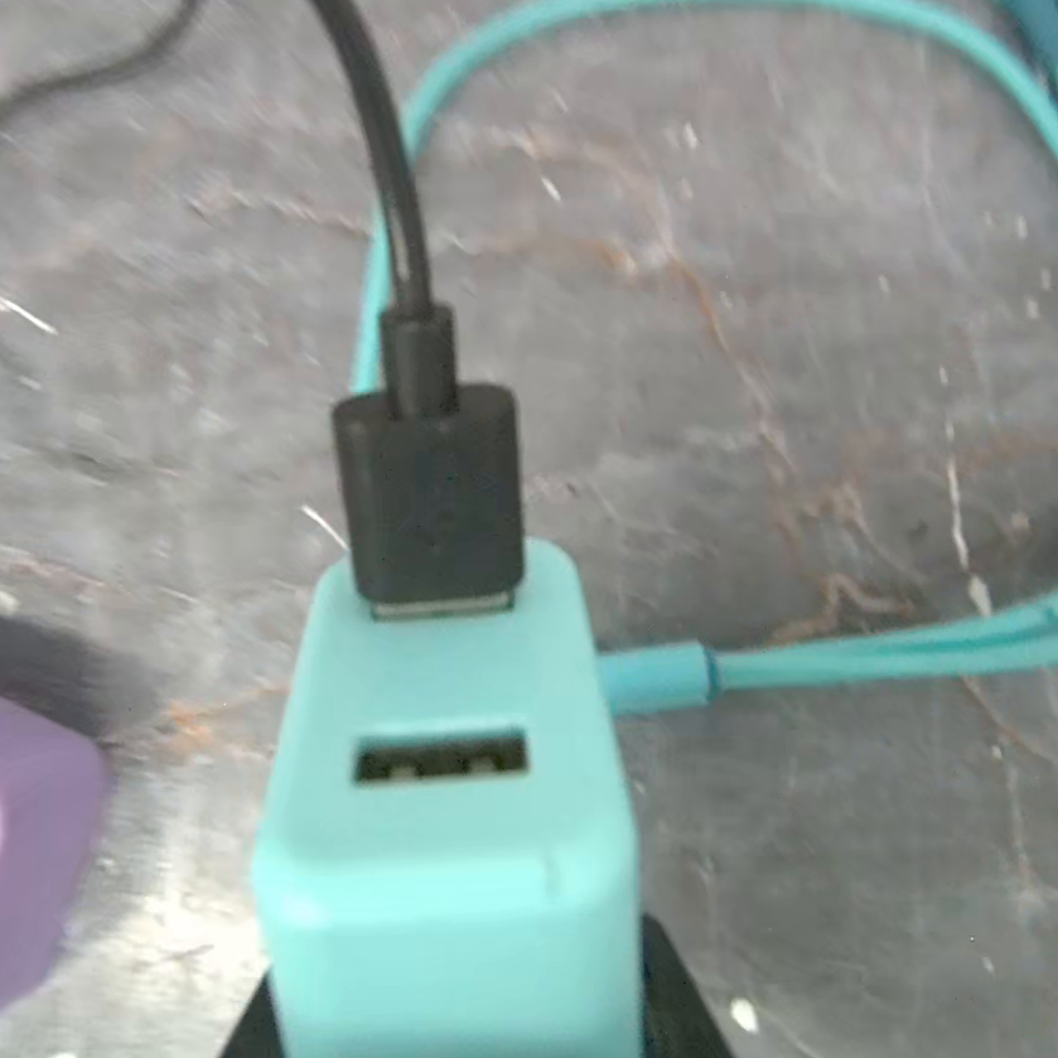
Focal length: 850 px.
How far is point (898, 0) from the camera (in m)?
0.156
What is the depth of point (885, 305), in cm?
15.3
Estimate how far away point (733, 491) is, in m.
0.153
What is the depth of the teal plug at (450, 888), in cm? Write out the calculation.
Actual span: about 2.4 cm
Endpoints: (259, 911), (635, 866)
Apparent span = sqrt((635 - 259)^2 + (911 - 866)^2) = 379 px
Depth = focal length * actual span / apparent span = 850 * 2.4 / 379 = 5.4 cm
